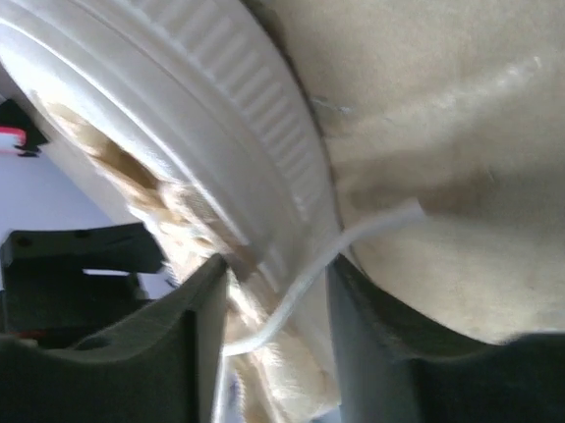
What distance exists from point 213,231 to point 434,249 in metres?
0.074

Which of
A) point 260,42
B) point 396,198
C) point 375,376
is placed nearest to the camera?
point 375,376

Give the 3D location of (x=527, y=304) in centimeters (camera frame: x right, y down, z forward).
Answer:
(7.6, 2.9, 13.1)

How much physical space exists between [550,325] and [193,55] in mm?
132

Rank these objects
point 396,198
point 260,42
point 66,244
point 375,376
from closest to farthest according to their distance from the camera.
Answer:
point 375,376 < point 260,42 < point 396,198 < point 66,244

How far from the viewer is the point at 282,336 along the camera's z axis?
0.167 metres

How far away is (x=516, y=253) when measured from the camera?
11.8cm

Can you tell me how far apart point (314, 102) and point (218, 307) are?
0.066 metres

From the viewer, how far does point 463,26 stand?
0.267 feet

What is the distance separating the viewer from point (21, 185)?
0.785 meters

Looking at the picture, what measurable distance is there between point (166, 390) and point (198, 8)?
8.7 cm

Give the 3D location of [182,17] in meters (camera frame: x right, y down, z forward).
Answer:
(-0.025, -0.048, 0.105)

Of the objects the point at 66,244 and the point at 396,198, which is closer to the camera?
the point at 396,198

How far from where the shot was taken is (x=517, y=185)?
100 millimetres

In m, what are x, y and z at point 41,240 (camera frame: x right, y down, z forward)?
(-0.147, 0.018, 0.259)

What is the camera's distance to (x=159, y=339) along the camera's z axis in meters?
0.074

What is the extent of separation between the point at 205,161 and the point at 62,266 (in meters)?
0.193

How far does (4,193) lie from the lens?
77.4cm

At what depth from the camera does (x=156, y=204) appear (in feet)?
0.492

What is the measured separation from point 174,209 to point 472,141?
8.9 cm

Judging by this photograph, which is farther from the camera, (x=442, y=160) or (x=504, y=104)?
(x=442, y=160)

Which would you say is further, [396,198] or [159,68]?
[396,198]

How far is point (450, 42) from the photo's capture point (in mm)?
85
